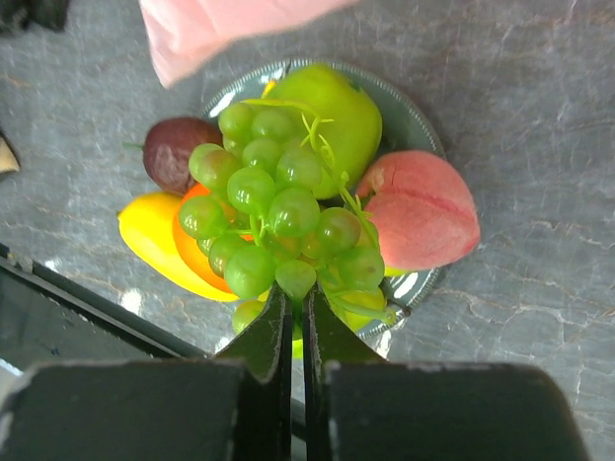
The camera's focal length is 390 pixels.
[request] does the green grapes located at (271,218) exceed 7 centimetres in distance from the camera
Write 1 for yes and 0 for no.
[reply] 1
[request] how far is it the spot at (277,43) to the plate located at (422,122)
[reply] approx 12.7 centimetres
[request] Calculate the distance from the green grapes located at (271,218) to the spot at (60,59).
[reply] Roughly 34.2 centimetres in a straight line.
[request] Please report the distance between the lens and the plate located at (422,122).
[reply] I'd estimate 25.7 centimetres.
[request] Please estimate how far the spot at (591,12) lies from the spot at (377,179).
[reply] Around 16.7 centimetres.
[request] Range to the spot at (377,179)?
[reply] 22.1 centimetres or so.
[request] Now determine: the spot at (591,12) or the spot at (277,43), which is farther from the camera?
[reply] The spot at (277,43) is deeper.
